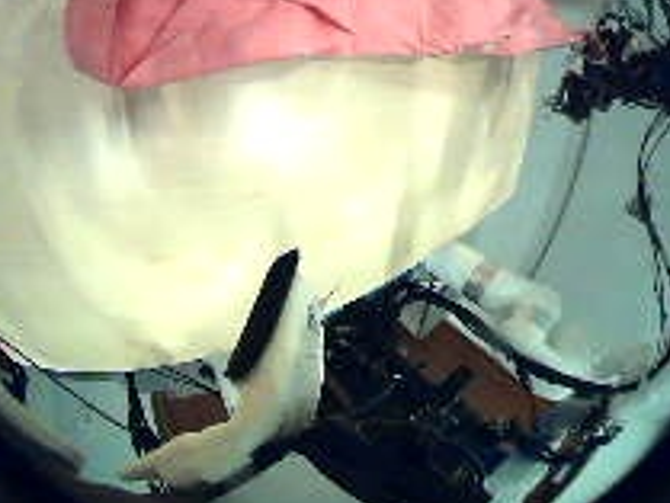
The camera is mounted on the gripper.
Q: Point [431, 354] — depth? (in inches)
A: 63.8
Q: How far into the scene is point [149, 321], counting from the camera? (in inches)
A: 9.6
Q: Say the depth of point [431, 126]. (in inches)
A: 11.0
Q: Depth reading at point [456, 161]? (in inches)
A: 14.2
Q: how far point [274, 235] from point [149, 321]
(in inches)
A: 7.1
